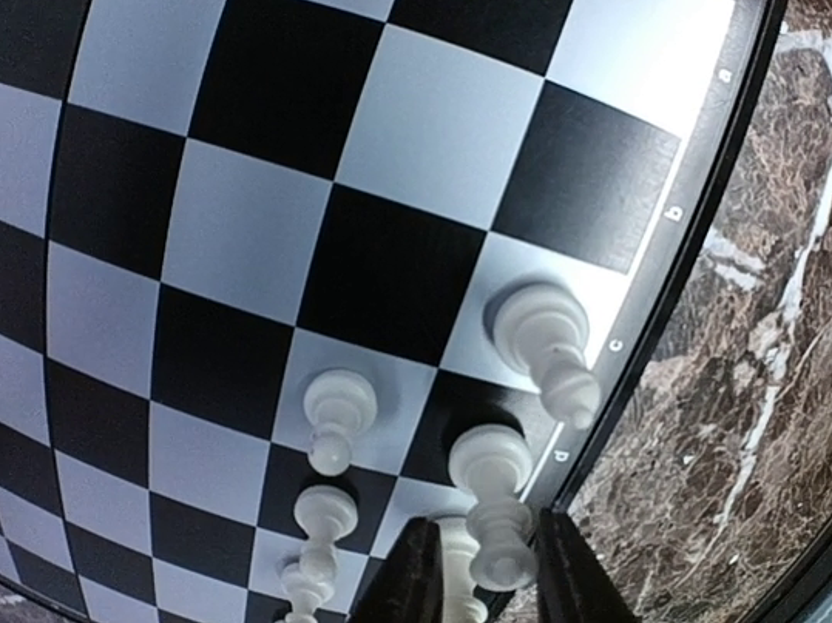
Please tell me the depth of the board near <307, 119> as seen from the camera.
0.093 m
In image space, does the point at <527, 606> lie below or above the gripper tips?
below
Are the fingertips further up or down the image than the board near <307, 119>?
down
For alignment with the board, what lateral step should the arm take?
left: 0.034 m
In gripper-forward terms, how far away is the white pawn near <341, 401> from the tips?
0.021 m
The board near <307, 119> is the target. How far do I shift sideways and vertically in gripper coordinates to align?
left: 0.034 m and up: 0.072 m
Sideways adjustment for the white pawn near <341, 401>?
left: 0.031 m
